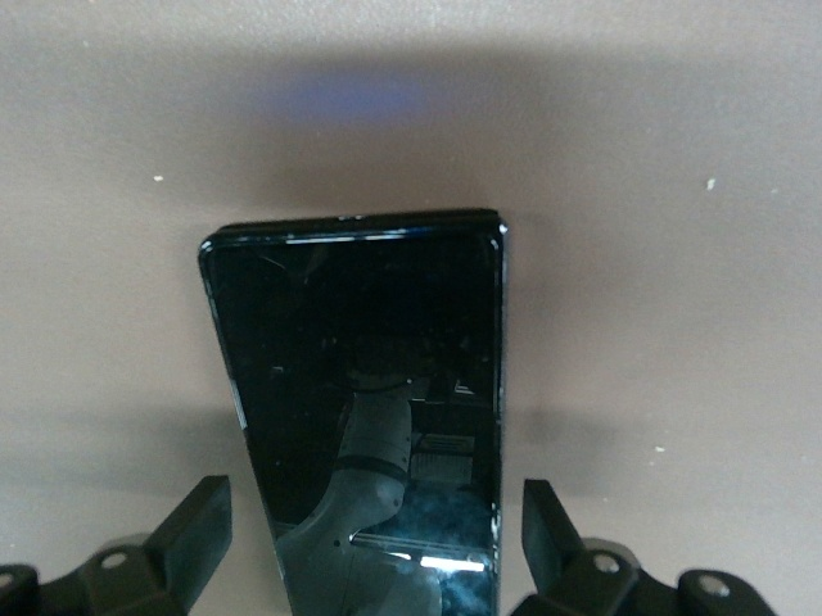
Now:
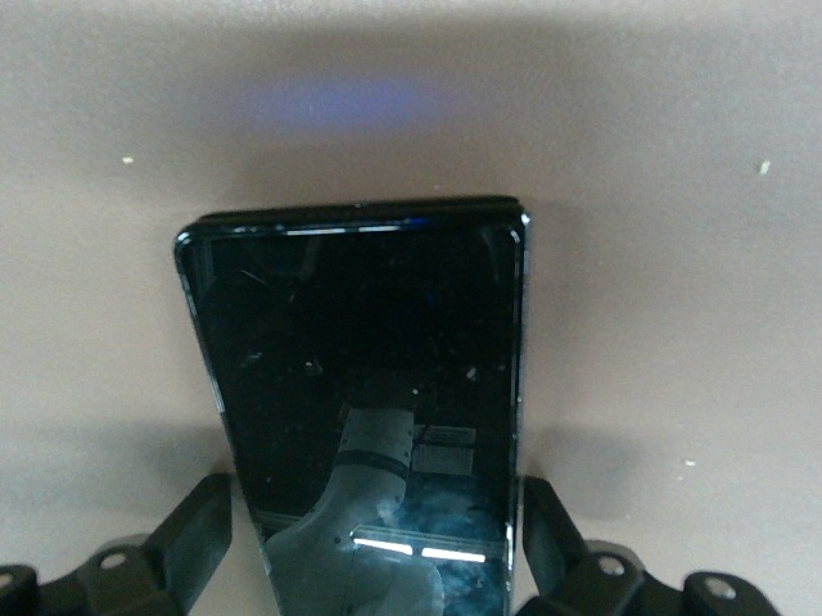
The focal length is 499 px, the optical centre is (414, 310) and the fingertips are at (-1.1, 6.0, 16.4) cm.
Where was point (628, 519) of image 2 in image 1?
[606, 501]
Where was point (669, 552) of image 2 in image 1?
[645, 534]
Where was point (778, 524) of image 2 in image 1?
[742, 506]
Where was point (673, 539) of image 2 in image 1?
[648, 521]
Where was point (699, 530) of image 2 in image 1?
[671, 512]
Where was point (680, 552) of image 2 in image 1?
[654, 534]
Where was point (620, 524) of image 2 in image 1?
[599, 506]
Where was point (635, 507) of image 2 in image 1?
[611, 491]
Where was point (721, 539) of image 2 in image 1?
[691, 521]
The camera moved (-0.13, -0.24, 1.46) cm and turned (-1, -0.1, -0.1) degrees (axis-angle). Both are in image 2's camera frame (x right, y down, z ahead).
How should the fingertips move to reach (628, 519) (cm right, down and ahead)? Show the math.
Match in image 1: (606, 501)
Lens distortion: small
With the camera's turn undone = (606, 501) rotated by (1, 0.1, 0.1) degrees = (605, 492)
Parallax in y = 492 - 519 = -27 px
Pixels from centre = 492 - 310 = 182 px
Depth = (focal length * move down - pixels from centre * move ahead) / parallax = (499 * (-0.24) - 182 * 1.46) / (-27) = (-119.76 - 265.72) / (-27) = -385.48 / (-27) = 14.3 cm
Right of the camera = (x - centre x) * depth / focal length = (628 - 414) * 14.3 / 499 = 6.1 cm
Down from the camera = (y - centre y) * depth / focal length = (519 - 310) * 14.3 / 499 = 6.0 cm
From the fingertips = (right, down, depth) - fingertips = (6.1, 6.0, 14.3) - (-1.1, 6.0, 16.4) = (7.2, 0.0, -2.1) cm
Between the fingers? no
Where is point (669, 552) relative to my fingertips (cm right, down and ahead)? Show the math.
Match in image 1: (645, 534)
Lens distortion: small
With the camera's turn undone = (645, 534) rotated by (1, 0.1, 0.1) degrees = (644, 524)
Parallax in y = 524 - 552 = -28 px
Pixels from centre = 524 - 310 = 214 px
Depth = (focal length * move down - pixels from centre * move ahead) / parallax = (499 * (-0.24) - 214 * 1.46) / (-28) = (-119.76 - 312.44) / (-28) = -432.2 / (-28) = 15.4 cm
Right of the camera: about 8.0 cm
Down from the camera: about 7.6 cm
From the fingertips = (right, down, depth) - fingertips = (8.0, 7.6, 15.4) - (-1.1, 6.0, 16.4) = (9.1, 1.6, -1.0) cm
Between the fingers? no
